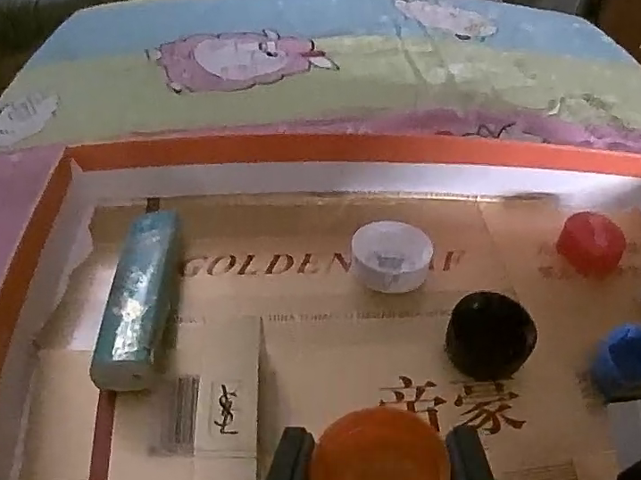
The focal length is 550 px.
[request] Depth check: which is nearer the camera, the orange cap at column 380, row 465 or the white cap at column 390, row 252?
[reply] orange cap
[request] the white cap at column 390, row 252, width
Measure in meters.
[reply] 0.030
